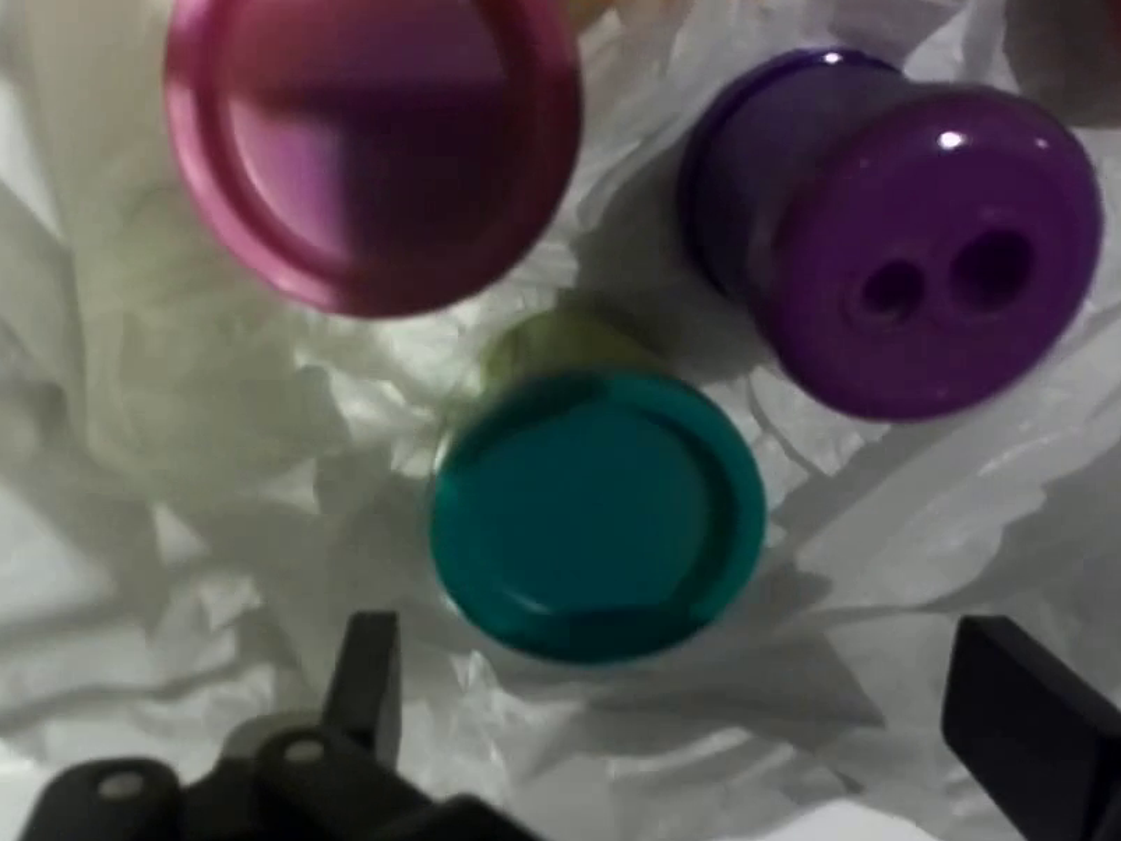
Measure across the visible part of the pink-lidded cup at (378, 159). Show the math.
True span ≈ 4.9 cm
Edge pixels: (176, 159), (575, 159)
Span in the image = 575 - 176 = 399 px
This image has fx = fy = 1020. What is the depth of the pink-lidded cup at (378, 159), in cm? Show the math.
Distance from the camera = focal length * true span / span in the image = 1020 * 4.9 / 399 = 12.5 cm
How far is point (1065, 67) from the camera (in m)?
0.174
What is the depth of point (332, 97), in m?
0.122
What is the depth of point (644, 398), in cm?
15.7
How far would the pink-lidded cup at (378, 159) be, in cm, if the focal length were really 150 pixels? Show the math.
Distance from the camera = focal length * true span / span in the image = 150 * 4.9 / 399 = 1.8 cm
